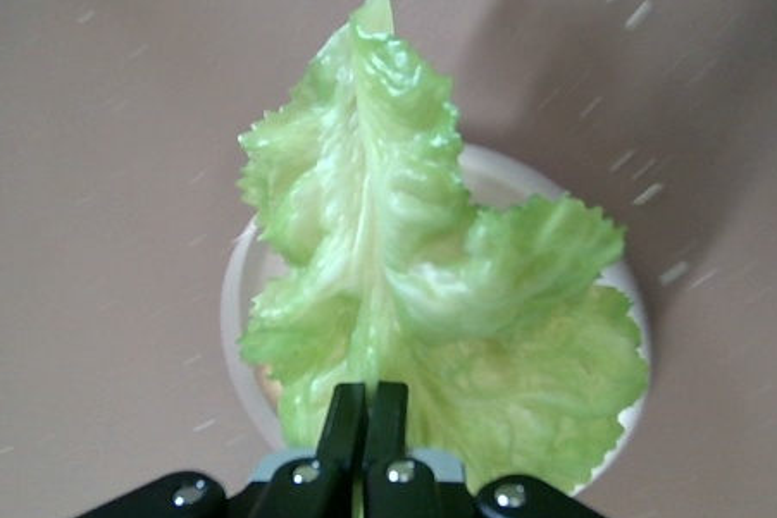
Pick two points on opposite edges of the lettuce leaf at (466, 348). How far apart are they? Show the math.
Actual size: about 12.7 cm
Opposite edges: (251, 127), (590, 475)
Size in the image = sqrt((590 - 251)^2 + (475 - 127)^2) = 486 px
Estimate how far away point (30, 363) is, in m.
0.423
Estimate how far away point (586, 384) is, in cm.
16.9
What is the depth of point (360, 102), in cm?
16.9
